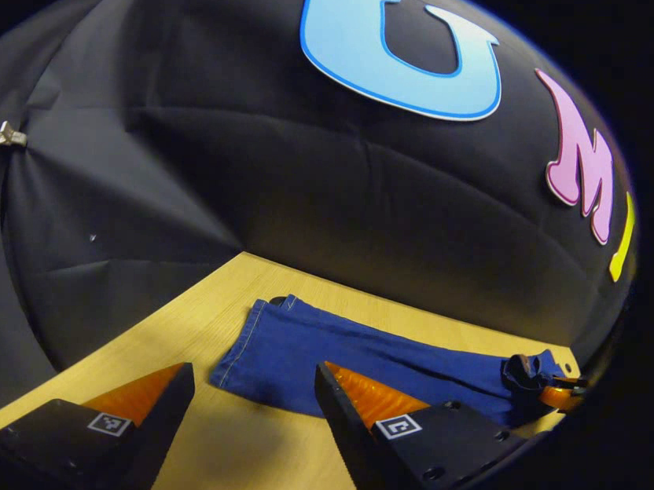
<question>Looking at this photo, what's the depth of the point at <434, 396> (centimeters)?</question>
<answer>26.6</answer>
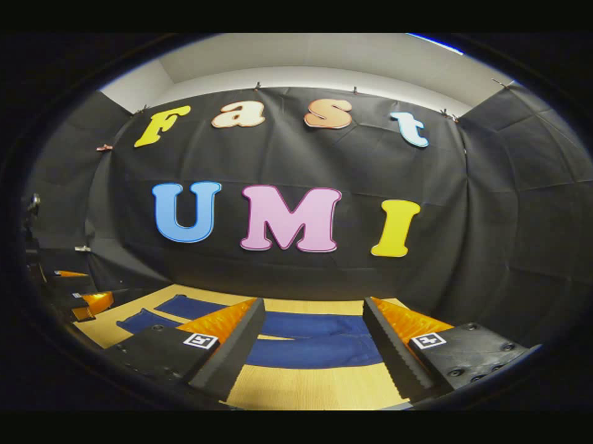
<question>Looking at this photo, what's the depth of the point at <403, 214> (centimeters)?</question>
<answer>69.1</answer>
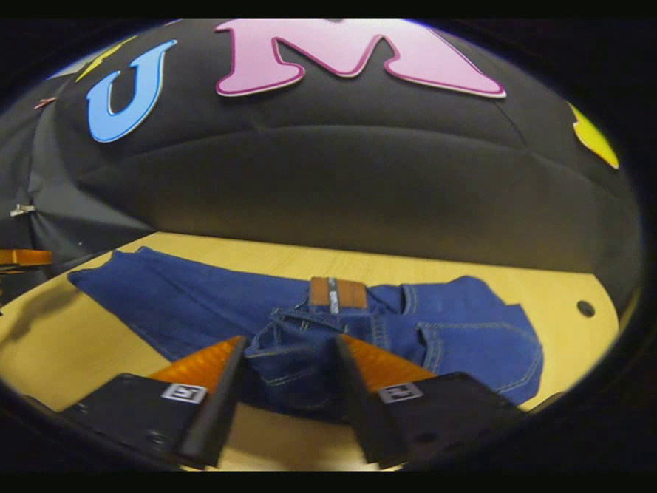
<question>Looking at this photo, what's the depth of the point at <165, 93> (centimeters)?</question>
<answer>24.5</answer>
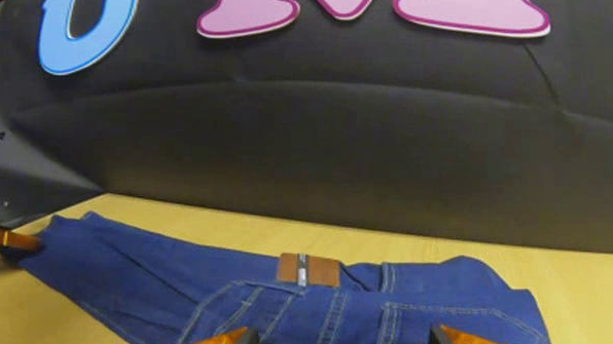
<question>Looking at this photo, what's the depth of the point at <587, 106> (centimeters)?</question>
<answer>25.3</answer>
